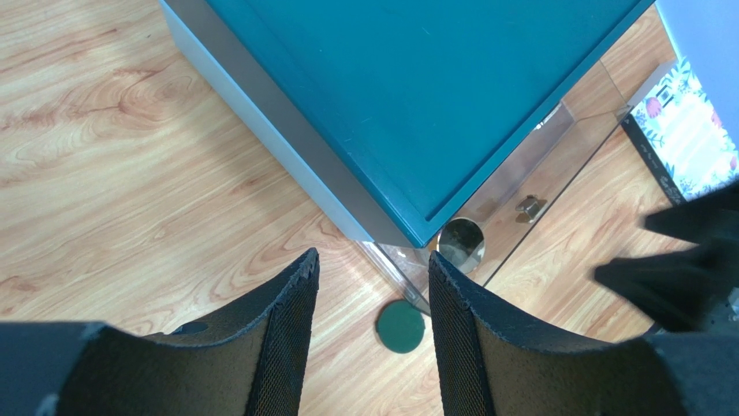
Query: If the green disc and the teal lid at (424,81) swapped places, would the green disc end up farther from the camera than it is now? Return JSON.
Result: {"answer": "no"}
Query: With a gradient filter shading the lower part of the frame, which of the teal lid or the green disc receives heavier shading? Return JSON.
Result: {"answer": "the green disc"}
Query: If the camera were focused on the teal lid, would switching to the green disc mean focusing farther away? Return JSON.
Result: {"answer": "yes"}
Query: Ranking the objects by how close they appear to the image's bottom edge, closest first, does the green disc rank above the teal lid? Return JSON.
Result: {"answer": "yes"}
